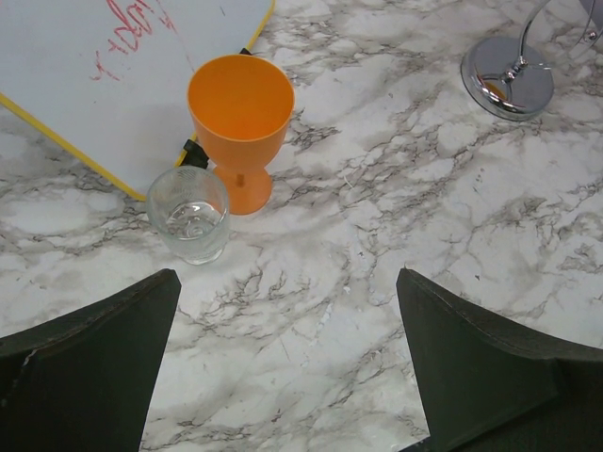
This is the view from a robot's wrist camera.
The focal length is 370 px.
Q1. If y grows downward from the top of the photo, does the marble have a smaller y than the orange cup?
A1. no

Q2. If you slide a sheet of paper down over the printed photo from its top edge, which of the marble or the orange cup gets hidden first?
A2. the orange cup

